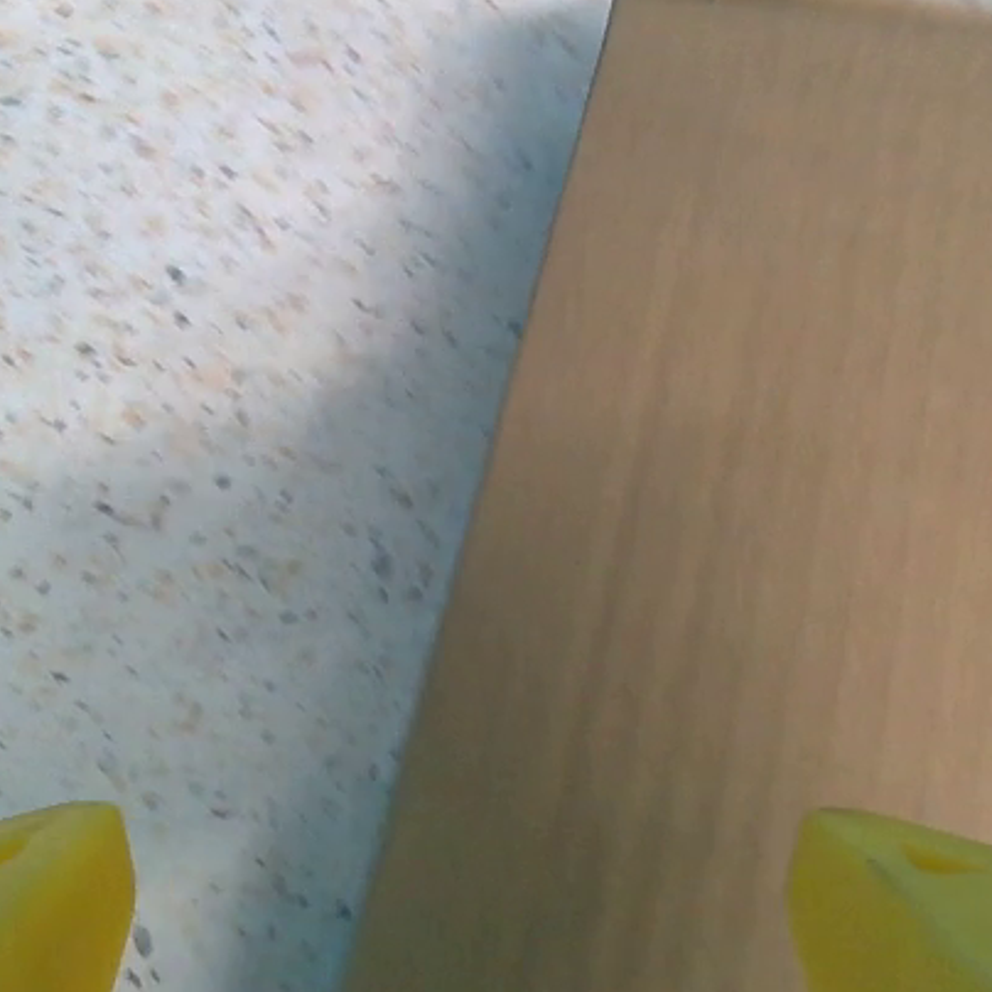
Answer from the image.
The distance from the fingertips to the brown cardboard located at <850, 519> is 89 millimetres.
